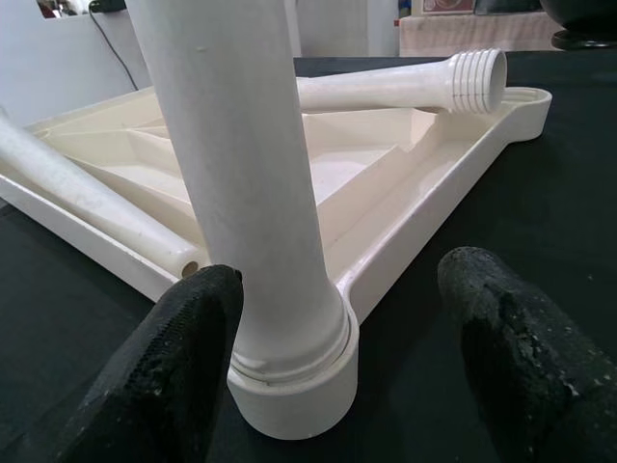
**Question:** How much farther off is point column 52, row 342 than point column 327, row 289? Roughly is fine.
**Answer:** ~6 cm

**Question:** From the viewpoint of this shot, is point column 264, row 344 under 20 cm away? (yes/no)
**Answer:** yes

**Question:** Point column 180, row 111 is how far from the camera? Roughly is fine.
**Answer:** ~9 cm

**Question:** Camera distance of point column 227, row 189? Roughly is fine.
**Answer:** ~10 cm

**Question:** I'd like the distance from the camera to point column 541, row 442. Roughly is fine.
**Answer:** ~6 cm

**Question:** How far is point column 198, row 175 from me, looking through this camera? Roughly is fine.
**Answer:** ~10 cm

